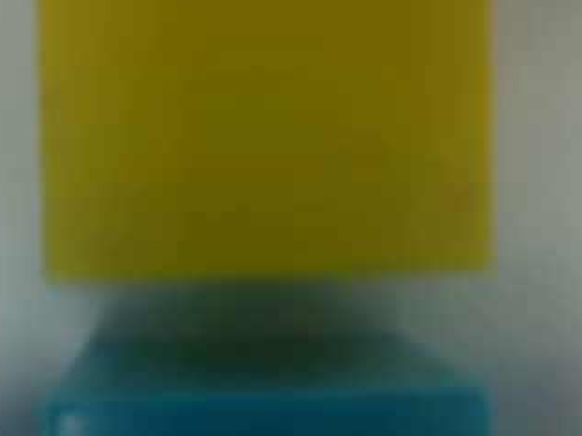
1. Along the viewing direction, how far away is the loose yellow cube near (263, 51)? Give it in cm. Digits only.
10.1
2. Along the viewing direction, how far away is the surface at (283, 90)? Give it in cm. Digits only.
10.1
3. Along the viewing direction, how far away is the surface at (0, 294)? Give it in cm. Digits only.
12.9
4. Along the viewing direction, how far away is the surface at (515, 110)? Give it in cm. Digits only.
13.1
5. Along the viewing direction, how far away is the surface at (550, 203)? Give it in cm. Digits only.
13.2
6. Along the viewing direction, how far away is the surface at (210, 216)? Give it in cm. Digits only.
10.1
